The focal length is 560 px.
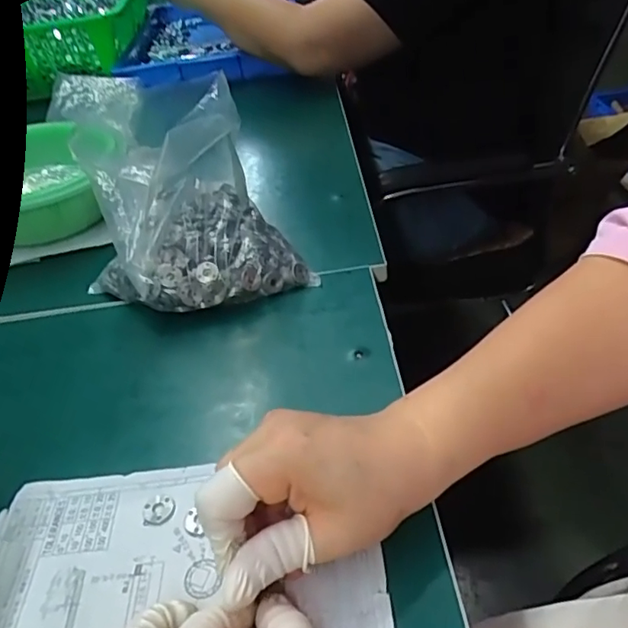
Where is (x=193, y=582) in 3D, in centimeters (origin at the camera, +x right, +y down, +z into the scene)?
(-5.9, 13.1, 27.6)

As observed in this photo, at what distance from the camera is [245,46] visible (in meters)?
0.793

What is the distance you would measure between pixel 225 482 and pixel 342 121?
0.561m

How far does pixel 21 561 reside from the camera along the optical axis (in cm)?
29.2

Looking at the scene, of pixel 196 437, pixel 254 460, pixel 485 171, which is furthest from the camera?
pixel 485 171

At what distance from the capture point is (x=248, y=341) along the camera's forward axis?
1.333 ft

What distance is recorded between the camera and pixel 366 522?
0.246 metres

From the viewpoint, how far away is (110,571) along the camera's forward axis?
0.285 meters

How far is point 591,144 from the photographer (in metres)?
1.252

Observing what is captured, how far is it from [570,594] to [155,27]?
1.111 metres

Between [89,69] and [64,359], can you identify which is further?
[89,69]

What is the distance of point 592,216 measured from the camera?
1614mm

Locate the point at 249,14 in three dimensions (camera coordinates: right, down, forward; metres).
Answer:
(-0.089, -0.413, 0.778)

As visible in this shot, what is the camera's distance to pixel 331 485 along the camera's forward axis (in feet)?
0.784

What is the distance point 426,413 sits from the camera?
0.272 metres

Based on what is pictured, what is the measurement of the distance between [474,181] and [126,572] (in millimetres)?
707

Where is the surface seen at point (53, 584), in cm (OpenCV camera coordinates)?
(-13.0, 13.5, 28.2)

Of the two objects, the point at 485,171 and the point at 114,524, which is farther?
the point at 485,171

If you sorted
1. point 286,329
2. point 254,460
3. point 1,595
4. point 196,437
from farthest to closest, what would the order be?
point 286,329, point 196,437, point 1,595, point 254,460

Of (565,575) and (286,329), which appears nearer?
(286,329)

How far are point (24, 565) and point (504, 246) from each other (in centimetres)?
87.4

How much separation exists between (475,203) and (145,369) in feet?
2.108

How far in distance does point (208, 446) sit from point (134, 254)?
6.42 inches
